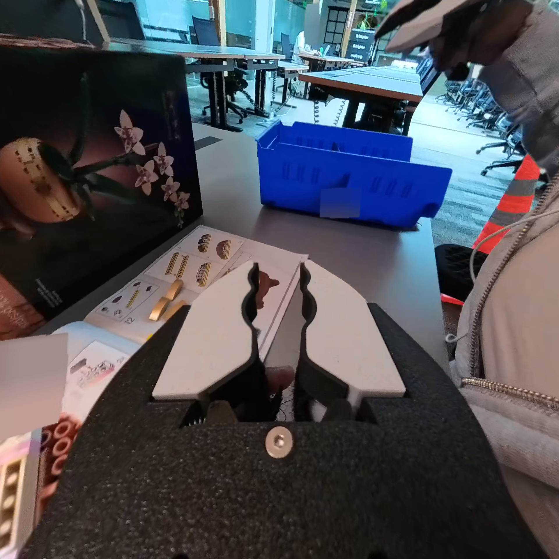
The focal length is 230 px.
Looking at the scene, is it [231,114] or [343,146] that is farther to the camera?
[231,114]

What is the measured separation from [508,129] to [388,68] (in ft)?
6.198

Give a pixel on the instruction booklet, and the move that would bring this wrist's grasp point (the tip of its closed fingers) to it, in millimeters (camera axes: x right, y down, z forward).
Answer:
[211,266], offset (-87, -8, 156)

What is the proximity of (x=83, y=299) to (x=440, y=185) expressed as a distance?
47.3 centimetres

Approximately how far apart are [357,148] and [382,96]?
1414mm

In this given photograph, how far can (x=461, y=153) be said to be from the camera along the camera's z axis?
3.353 meters

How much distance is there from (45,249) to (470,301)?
413 mm

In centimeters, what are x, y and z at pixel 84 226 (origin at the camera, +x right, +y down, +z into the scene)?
(-18.3, -5.0, 22.0)

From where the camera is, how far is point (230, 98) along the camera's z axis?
357.9cm

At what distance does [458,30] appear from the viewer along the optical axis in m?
0.267

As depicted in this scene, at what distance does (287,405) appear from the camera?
18.7 centimetres

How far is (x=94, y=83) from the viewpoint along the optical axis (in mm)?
188

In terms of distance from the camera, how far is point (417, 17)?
26.1cm

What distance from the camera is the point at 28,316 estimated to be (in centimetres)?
20.4

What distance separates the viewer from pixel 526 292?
0.609ft

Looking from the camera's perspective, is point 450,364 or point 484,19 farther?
point 484,19

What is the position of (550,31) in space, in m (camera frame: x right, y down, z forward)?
(0.301, -0.277, 0.261)

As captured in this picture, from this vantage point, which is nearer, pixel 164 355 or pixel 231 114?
pixel 164 355
